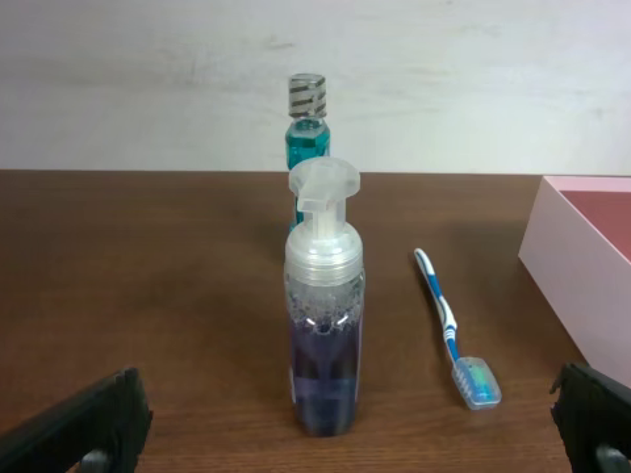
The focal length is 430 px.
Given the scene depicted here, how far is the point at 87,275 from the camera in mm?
417

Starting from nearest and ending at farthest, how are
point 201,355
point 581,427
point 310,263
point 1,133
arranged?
point 581,427 → point 310,263 → point 201,355 → point 1,133

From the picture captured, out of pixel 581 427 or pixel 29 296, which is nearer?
pixel 581 427

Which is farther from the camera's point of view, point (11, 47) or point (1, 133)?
point (1, 133)

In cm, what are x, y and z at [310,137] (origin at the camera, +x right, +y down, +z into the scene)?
(-0.3, -8.2, 35.3)

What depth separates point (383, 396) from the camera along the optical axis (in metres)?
0.290

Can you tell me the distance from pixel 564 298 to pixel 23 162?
70.0 cm

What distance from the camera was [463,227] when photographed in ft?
1.578

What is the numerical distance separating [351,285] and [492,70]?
467mm

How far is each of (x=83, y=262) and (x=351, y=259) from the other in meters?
0.328

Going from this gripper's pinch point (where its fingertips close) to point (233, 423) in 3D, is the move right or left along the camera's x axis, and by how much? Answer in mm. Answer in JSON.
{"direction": "left", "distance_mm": 60}

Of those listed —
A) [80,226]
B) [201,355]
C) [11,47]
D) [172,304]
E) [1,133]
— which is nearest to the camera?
[201,355]

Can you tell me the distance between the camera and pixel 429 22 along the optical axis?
20.60 inches

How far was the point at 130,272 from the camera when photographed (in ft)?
1.377

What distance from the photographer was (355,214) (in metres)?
0.511

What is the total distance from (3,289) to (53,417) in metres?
0.402

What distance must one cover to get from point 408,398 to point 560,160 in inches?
19.89

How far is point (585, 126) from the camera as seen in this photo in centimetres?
58.6

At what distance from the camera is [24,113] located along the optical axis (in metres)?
0.593

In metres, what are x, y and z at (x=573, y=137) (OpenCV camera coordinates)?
(0.382, -0.147, 0.595)

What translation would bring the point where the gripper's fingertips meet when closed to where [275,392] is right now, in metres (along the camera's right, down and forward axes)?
(-0.035, 0.074, 0.203)

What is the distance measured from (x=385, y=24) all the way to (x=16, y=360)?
508mm

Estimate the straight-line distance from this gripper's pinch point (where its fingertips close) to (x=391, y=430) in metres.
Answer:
0.199

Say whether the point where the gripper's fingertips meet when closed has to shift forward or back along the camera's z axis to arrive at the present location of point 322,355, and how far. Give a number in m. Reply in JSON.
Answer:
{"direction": "forward", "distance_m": 0.138}

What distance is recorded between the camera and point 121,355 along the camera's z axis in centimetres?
33.0

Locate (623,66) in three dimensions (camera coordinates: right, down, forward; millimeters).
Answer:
(420, -233, 540)

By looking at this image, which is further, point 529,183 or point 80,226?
point 529,183
